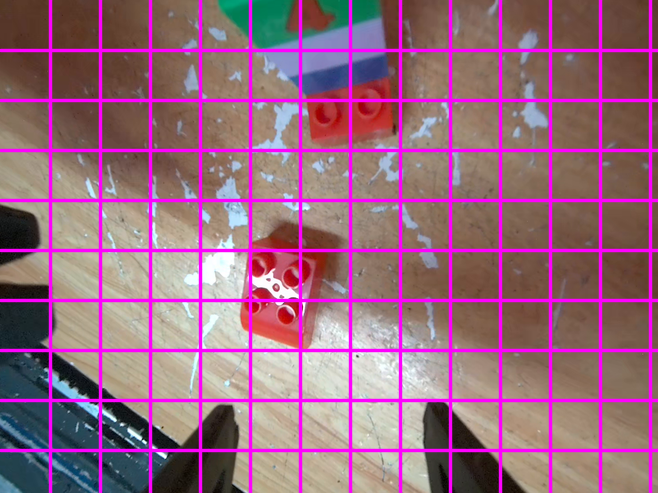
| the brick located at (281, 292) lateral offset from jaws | 2.2 centimetres left |
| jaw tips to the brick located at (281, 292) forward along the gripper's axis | 4.6 centimetres |
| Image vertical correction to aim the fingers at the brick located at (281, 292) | up |
